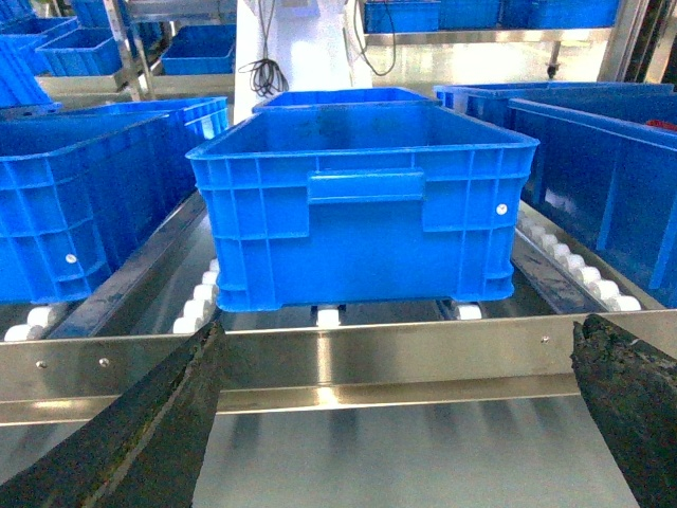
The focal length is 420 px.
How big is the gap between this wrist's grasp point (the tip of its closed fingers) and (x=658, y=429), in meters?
0.05

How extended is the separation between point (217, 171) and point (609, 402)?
34.3 centimetres

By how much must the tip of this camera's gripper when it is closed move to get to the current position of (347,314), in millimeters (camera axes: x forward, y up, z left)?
(347, -31, 5)

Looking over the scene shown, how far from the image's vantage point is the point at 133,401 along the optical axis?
74mm

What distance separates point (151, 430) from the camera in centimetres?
7.1

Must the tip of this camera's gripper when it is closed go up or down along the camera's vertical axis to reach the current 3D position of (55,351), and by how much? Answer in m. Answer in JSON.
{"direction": "down", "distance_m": 0.060}

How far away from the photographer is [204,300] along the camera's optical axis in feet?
1.58

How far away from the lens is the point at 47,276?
455mm

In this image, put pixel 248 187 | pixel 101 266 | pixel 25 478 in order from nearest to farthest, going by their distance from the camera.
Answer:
pixel 25 478, pixel 248 187, pixel 101 266

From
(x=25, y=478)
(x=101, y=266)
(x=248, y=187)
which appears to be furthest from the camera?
(x=101, y=266)

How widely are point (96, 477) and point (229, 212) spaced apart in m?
0.34

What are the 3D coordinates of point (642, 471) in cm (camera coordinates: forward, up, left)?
(7.5, -3.7, -5.3)

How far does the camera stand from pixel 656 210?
0.43 metres

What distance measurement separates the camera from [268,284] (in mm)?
426

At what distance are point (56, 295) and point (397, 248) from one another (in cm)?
37.6

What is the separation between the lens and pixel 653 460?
0.07 meters

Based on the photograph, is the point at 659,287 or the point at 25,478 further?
the point at 659,287

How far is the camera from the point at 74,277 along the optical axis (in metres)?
0.47

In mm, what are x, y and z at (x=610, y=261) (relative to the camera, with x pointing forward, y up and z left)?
(519, 2, -330)

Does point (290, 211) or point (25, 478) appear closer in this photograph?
point (25, 478)

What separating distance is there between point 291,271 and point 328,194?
0.10 m

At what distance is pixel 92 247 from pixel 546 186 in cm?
66.4

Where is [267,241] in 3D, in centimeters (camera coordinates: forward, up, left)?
(40.0, 2.1, 7.3)

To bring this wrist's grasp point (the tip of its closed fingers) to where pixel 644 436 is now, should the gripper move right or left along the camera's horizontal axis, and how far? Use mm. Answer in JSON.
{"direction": "right", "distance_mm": 46}

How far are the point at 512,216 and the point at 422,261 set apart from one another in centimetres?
9.5

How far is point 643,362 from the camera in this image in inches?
3.16

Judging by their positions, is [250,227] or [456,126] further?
[456,126]
